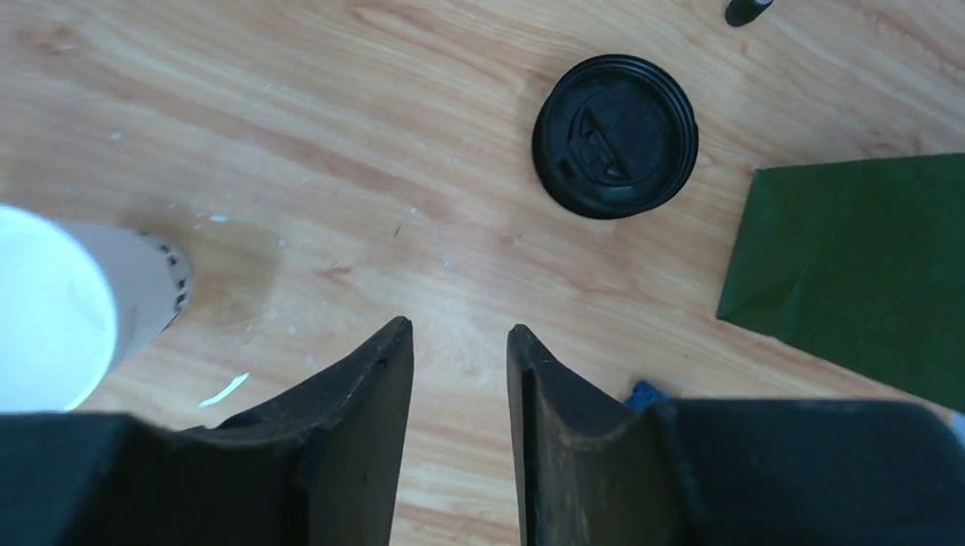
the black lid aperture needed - 9.6 cm
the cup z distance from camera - 18.2 cm
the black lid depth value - 28.8 cm
